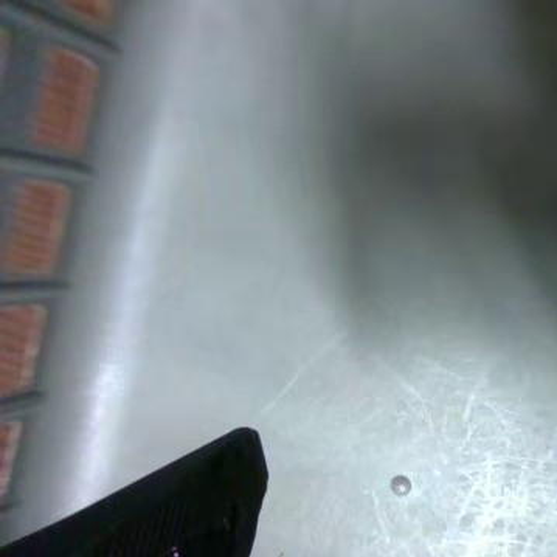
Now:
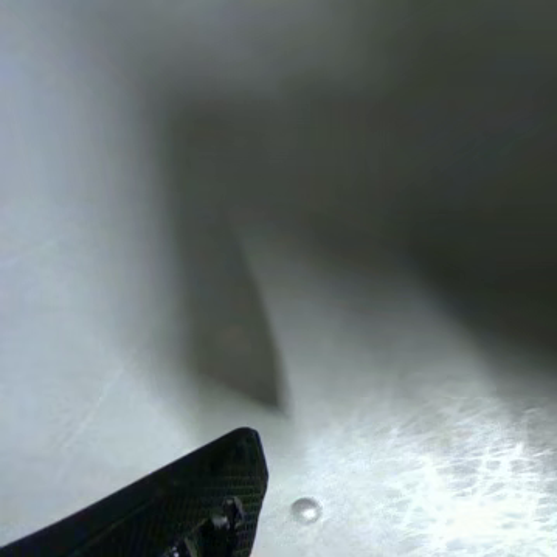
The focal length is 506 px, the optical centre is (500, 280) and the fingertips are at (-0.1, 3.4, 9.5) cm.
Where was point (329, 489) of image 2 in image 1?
[419, 470]
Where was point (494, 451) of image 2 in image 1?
[534, 454]
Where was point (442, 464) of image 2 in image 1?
[497, 460]
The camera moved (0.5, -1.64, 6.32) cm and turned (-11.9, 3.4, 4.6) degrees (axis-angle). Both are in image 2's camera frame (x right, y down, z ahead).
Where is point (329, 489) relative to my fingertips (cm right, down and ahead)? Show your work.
Match in image 1: (419, 470)
Lens distortion: small
With the camera's turn undone = (419, 470) rotated by (11.9, -3.4, -4.6) degrees = (404, 365)
Shift in y = 365 − 489 = -124 px
Pixels from centre = 365 − 280 = 85 px
Depth = (focal length × move down − pixels from centre × move ahead) / shift = (506 × (-1.64) − 85 × 6.32) / (-124) = (-829.84 − 537.2) / (-124) = -1367.04 / (-124) = 11.0 cm
Right of the camera = (x − centre x) × depth / focal length = (329 − 500) × 11.0 / 506 = -3.7 cm
Down from the camera = (y − centre y) × depth / focal length = (489 − 280) × 11.0 / 506 = 4.5 cm
Offset = (right, down, depth) − fingertips = (-3.7, 4.5, 11.0) − (-0.1, 3.4, 9.5) = (-3.6, 1.1, 1.5) cm
Is that point where the fingertips would close? maybe
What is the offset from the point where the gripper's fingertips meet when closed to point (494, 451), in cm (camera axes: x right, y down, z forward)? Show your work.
Match in image 1: (534, 454)
Lens distortion: small
With the camera's turn undone = (534, 454) rotated by (11.9, -3.4, -4.6) degrees = (512, 341)
Shift in y = 341 − 451 = -110 px
Pixels from centre = 341 − 280 = 61 px
Depth = (focal length × move down − pixels from centre × move ahead) / shift = (506 × (-1.64) − 61 × 6.32) / (-110) = (-829.84 − 385.52) / (-110) = -1215.36 / (-110) = 11.0 cm
Right of the camera = (x − centre x) × depth / focal length = (494 − 500) × 11.0 / 506 = -0.1 cm
Down from the camera = (y − centre y) × depth / focal length = (451 − 280) × 11.0 / 506 = 3.7 cm
Offset = (right, down, depth) − fingertips = (-0.1, 3.7, 11.0) − (-0.1, 3.4, 9.5) = (0.0, 0.3, 1.5) cm
Is that point where the fingertips would close? maybe
